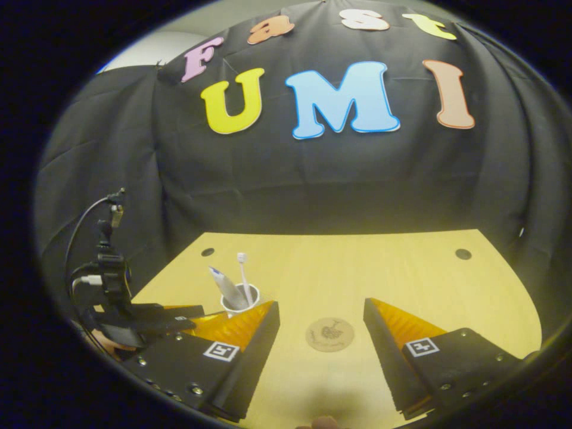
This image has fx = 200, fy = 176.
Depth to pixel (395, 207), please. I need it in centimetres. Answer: 58.3
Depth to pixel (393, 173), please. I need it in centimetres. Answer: 54.6
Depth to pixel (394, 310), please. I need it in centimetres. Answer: 10.7
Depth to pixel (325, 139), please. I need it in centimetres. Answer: 59.6
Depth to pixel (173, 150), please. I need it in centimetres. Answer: 86.0
